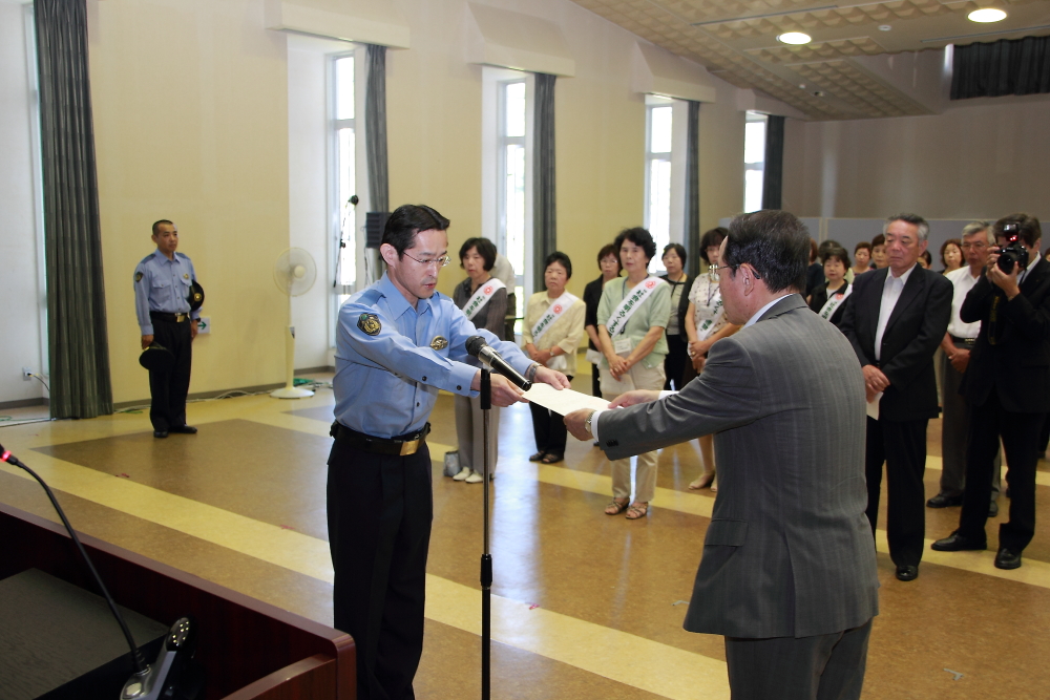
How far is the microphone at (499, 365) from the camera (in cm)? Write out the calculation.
Opposite edges: (466, 340), (531, 383)
Actual size parallel to the image plane ≈ 19.3 cm
Size in the image = √((531 − 466)² + (383 − 340)²) = 78 px
Focal length ≈ 890 px
Distance = focal length × actual size / size in the image = 890 × 19.3 / 78 = 220.2 cm
